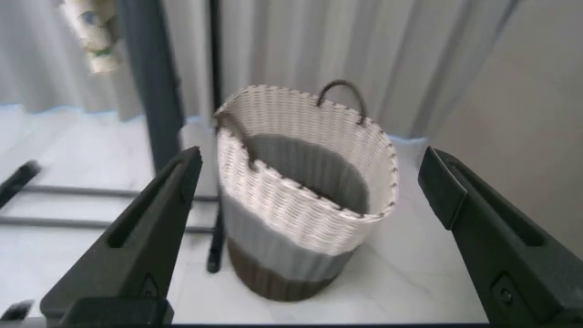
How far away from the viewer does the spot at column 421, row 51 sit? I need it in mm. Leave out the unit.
1348
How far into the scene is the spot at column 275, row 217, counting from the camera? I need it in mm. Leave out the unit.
596
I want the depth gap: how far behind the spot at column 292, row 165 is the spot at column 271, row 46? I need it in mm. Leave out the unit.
352
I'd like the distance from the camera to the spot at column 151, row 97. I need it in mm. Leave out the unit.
521
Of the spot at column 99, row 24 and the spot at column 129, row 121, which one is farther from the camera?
spot at column 129, row 121
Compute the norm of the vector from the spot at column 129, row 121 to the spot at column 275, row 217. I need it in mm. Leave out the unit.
1104
